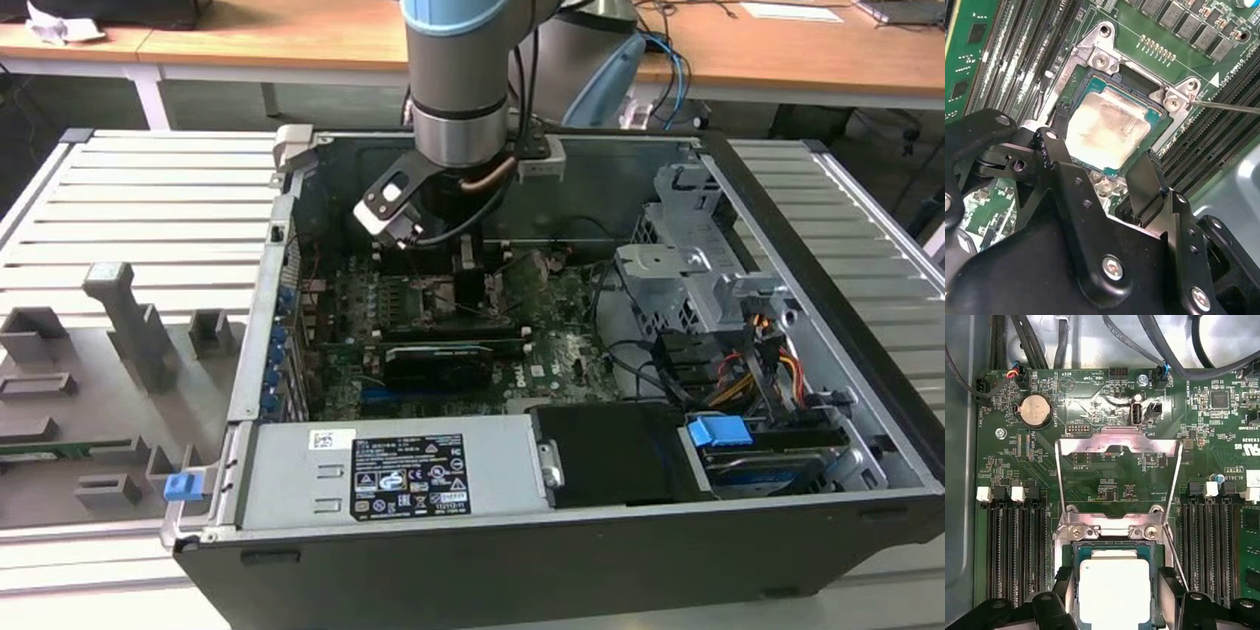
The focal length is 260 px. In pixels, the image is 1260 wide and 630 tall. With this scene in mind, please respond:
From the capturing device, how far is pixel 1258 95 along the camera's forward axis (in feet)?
0.49

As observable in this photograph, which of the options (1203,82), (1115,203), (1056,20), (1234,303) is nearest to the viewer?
(1234,303)

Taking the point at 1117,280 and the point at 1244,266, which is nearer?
the point at 1117,280

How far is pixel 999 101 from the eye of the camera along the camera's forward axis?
0.476ft

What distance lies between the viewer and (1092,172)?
0.17 meters

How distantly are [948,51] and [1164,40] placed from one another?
0.10 meters

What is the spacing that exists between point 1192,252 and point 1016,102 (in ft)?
0.39

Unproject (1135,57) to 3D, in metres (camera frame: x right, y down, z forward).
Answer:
(0.017, -0.052, 0.136)

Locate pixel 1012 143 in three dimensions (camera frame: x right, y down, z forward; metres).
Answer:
(-0.036, -0.005, 0.100)

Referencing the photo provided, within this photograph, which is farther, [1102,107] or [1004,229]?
[1004,229]

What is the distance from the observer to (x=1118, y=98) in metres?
0.14

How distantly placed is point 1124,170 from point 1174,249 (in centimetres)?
9.5

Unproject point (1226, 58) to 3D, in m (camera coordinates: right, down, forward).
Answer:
(0.064, -0.052, 0.138)

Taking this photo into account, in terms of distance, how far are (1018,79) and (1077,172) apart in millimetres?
77

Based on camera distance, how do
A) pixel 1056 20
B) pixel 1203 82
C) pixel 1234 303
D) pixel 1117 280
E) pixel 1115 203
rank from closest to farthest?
pixel 1117 280
pixel 1234 303
pixel 1056 20
pixel 1203 82
pixel 1115 203

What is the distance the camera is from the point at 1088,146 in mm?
158

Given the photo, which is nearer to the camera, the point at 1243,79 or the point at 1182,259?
the point at 1182,259

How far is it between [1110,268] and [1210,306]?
0.03m

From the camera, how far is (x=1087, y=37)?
0.422 feet

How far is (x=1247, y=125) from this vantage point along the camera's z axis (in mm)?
160

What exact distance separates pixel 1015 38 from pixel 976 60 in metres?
0.02

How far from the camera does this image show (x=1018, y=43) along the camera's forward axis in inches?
5.06

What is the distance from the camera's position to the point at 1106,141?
0.510 ft
